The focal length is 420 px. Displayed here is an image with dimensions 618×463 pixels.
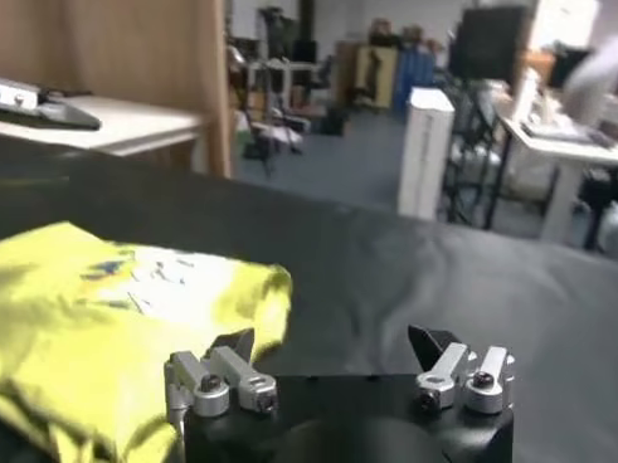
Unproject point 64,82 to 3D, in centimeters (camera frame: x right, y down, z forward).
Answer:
(-119.0, -72.5, 202.7)

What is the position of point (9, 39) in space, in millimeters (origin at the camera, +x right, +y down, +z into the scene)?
(-1286, -823, 1789)

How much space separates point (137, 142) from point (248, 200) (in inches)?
23.50

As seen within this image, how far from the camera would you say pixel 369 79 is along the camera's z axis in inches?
238.00

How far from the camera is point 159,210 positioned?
57.4cm

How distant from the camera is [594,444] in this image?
26.7cm

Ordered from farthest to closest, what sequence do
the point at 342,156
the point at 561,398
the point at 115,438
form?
1. the point at 342,156
2. the point at 561,398
3. the point at 115,438

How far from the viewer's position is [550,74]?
3.590m

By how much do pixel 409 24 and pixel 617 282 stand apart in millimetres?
6076

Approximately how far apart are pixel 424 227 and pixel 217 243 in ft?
0.943

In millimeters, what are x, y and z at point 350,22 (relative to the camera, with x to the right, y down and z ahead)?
(585, -2955, 5876)

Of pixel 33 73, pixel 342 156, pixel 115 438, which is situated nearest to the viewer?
pixel 115 438

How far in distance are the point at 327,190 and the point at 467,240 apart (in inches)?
105.35

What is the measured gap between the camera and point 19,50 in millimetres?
1827

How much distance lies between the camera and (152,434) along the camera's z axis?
0.759 feet

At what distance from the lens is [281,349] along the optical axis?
1.092 feet

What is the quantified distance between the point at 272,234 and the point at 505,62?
183.2cm

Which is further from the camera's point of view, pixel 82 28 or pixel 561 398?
pixel 82 28

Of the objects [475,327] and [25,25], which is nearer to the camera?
[475,327]

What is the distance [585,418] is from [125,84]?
1.768 m

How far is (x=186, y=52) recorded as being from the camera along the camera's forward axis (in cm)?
150.4

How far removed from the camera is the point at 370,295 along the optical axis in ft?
1.359

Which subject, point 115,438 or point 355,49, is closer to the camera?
point 115,438
